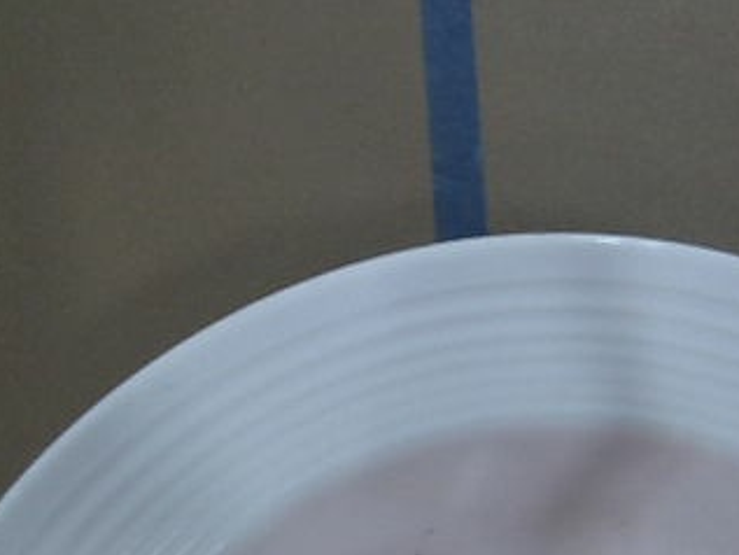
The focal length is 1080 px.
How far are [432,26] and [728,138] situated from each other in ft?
0.202

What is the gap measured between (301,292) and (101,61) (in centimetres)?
7.6

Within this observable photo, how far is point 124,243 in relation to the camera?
8.26 inches

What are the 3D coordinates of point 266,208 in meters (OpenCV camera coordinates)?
(-0.019, -0.013, 0.210)

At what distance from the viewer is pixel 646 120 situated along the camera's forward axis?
0.211 m

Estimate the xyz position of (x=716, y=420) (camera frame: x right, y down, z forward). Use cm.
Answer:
(5.6, 2.3, 16.9)

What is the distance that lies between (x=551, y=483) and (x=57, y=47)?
0.126 m

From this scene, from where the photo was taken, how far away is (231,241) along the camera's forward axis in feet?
0.687

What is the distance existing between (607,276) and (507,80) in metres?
0.059

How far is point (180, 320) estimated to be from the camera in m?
0.207

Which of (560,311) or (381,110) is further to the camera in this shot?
(381,110)

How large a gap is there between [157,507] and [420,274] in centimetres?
5.5

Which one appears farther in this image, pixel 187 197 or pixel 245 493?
pixel 187 197

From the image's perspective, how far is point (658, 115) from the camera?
211mm

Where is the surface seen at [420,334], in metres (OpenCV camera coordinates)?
(0.008, 0.009, 0.170)

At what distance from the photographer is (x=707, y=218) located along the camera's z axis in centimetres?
20.8

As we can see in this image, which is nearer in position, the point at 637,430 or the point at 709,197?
the point at 637,430

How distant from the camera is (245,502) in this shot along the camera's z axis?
0.557 ft

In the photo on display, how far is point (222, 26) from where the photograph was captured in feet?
0.710

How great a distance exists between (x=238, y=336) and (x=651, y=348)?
0.213ft

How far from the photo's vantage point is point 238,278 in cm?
20.8
